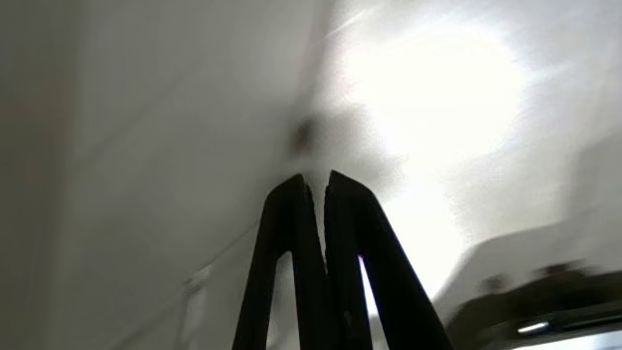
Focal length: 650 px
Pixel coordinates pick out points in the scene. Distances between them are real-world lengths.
distance from the point at (225, 95) to the point at (34, 306) is roughly 0.26 m
The point at (225, 95) and the point at (34, 306) differ in depth, and the closer of them is the point at (34, 306).
The distance from the camera to the point at (213, 137) is 0.53 m.
The depth of the point at (263, 19) is 0.60 m.
The segment joining the point at (263, 19) and the point at (241, 130) has a length of 0.10 m.
Between the point at (241, 130) and the point at (320, 88), the one more in the foreground is the point at (241, 130).
